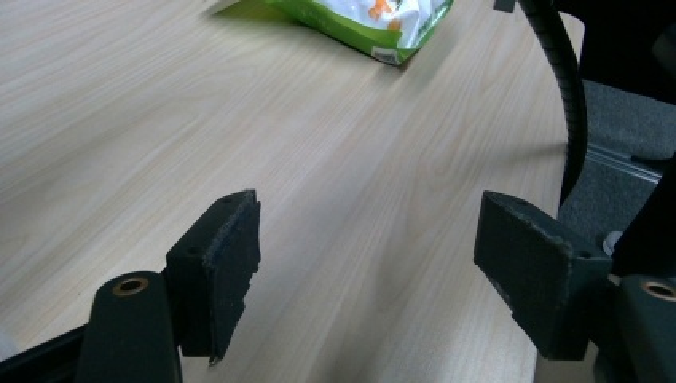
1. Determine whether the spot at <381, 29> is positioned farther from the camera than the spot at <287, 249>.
Yes.
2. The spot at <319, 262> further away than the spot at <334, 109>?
No.
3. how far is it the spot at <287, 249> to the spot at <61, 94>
20.4 centimetres.
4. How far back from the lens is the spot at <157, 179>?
19.7 centimetres.
